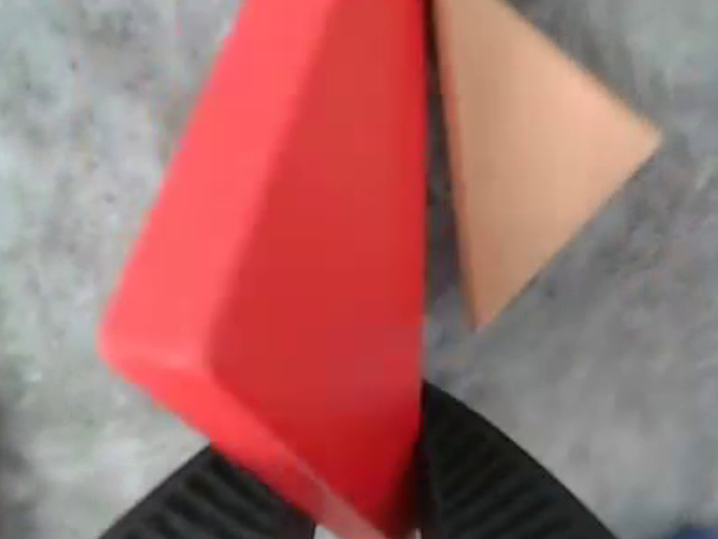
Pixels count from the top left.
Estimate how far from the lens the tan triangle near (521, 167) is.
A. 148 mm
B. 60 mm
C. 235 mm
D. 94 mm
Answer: D
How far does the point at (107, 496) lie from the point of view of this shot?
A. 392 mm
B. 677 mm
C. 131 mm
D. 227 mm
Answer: C
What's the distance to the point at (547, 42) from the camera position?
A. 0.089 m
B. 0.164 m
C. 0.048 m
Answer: A
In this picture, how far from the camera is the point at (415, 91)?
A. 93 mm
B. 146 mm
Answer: A
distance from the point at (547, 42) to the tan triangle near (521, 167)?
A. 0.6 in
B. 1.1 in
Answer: A
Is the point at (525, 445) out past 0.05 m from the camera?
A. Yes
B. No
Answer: A
